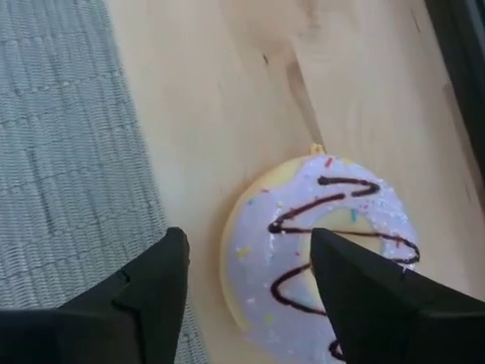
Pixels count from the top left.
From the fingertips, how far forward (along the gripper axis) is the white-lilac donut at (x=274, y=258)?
Close to 0.5 cm.
